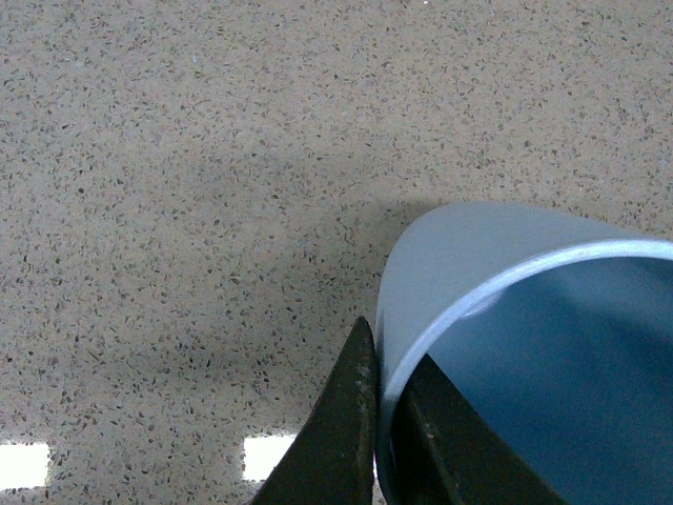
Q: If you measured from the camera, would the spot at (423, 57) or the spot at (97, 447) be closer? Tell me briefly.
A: Going with the spot at (97, 447).
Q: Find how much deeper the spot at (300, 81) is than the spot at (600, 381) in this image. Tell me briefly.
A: The spot at (300, 81) is 3.5 inches farther back.
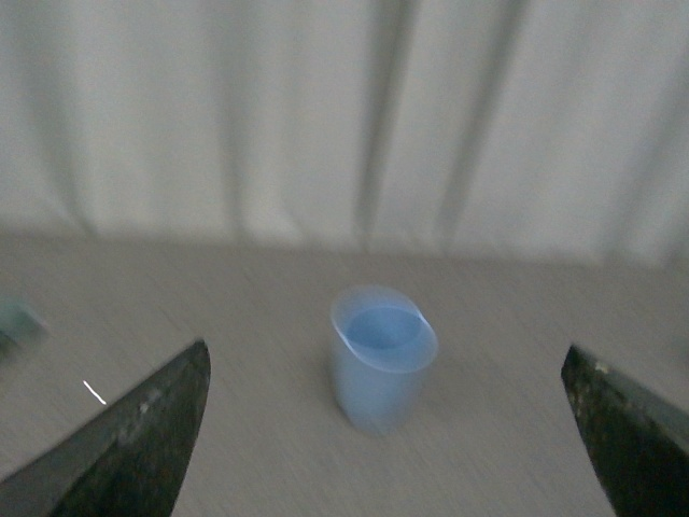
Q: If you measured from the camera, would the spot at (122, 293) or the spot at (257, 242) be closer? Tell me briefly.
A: Going with the spot at (122, 293).
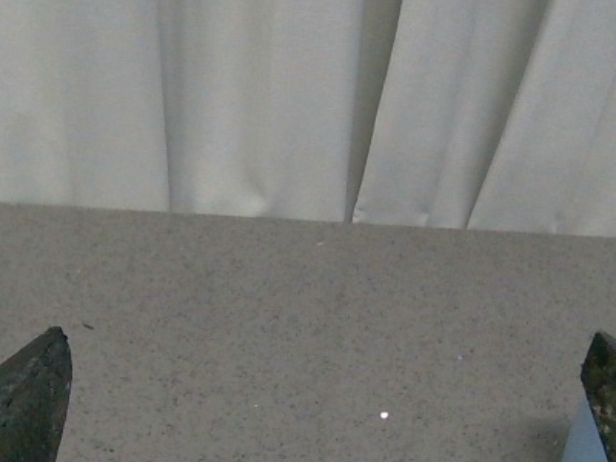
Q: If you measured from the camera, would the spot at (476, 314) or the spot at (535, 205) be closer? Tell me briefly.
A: Going with the spot at (476, 314).
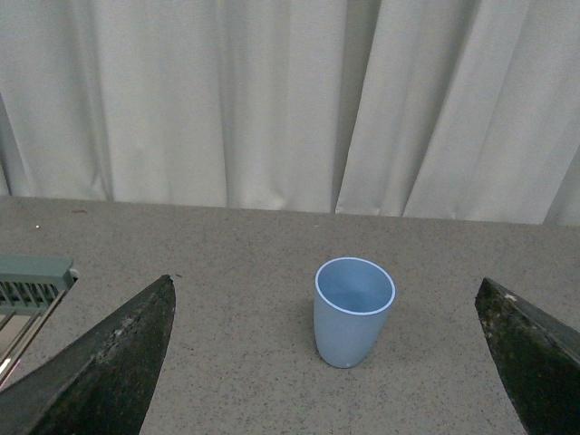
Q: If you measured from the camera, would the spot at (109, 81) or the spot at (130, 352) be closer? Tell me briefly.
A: Going with the spot at (130, 352).
